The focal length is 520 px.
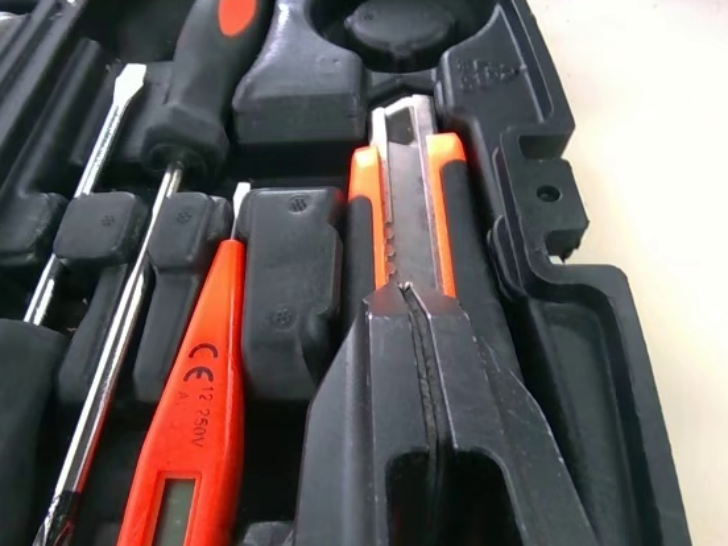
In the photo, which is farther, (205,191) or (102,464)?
(205,191)

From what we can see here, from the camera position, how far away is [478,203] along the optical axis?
0.12 meters

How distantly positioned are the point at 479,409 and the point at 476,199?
2.78 inches

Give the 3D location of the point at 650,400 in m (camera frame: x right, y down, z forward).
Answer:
(0.048, 0.021, 0.086)

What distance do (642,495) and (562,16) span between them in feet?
0.57

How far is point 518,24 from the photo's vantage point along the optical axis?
14.0 centimetres

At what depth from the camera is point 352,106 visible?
14.0cm

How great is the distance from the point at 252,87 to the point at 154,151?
31 mm

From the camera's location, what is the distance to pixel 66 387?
10.3cm

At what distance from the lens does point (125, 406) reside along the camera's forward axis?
10.4 cm

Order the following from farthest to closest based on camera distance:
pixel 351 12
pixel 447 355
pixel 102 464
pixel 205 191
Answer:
pixel 351 12 > pixel 205 191 > pixel 102 464 > pixel 447 355

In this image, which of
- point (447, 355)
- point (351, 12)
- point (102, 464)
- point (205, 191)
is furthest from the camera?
point (351, 12)

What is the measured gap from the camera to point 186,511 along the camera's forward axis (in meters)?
0.09

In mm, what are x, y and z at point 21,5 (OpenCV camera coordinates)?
(-123, -96, 185)

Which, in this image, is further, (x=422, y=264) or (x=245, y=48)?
(x=245, y=48)

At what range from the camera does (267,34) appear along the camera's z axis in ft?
0.54

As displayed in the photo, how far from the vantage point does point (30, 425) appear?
10.0 cm

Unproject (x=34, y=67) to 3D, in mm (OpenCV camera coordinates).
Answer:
(-97, -61, 152)

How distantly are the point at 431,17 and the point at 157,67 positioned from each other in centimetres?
8.8

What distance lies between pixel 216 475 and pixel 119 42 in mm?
152

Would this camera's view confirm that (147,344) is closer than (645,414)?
No

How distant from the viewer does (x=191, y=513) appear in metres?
0.09
